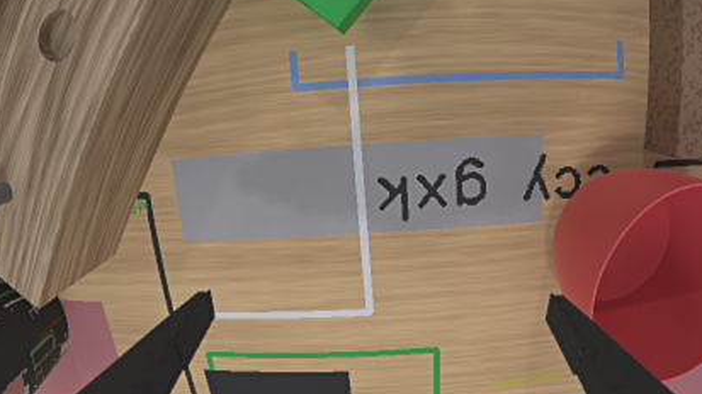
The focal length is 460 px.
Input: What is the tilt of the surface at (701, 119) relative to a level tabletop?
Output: roughly 0 degrees
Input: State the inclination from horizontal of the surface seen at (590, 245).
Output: roughly 88 degrees
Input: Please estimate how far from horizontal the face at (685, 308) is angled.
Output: roughly 84 degrees
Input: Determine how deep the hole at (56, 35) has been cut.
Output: roughly 0.7 centimeters
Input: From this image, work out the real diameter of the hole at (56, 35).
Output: roughly 2.0 centimeters
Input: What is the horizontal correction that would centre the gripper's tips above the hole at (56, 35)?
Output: roughly 14.2 centimeters
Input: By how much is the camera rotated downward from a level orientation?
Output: roughly 76 degrees
